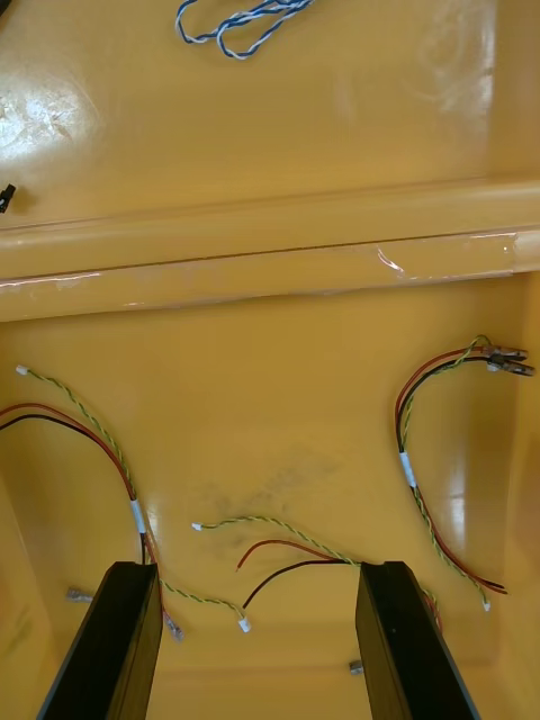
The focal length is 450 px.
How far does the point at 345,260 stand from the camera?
15.6 cm

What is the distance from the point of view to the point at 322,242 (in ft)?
0.508

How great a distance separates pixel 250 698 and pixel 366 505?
16.2cm

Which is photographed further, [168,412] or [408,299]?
[168,412]

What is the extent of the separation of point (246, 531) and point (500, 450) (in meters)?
0.154

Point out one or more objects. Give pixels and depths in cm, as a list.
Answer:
- bin wall [271,253]: 15.6 cm

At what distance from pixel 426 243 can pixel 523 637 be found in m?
0.251

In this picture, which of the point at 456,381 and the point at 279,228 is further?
the point at 456,381

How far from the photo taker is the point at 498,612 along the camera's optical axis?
11.09 inches

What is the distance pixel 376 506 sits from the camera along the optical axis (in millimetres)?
261

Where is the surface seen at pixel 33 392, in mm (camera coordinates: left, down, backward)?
(127, 18, -246)

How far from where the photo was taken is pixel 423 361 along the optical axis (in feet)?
0.767

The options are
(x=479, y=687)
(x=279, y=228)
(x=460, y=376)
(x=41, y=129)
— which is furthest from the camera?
(x=479, y=687)

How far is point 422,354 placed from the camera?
0.233 m

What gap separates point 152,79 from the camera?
197mm

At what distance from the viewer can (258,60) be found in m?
0.193

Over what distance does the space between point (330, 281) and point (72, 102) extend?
14.9cm

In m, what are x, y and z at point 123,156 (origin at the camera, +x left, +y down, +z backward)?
(0.065, -0.095, -0.207)
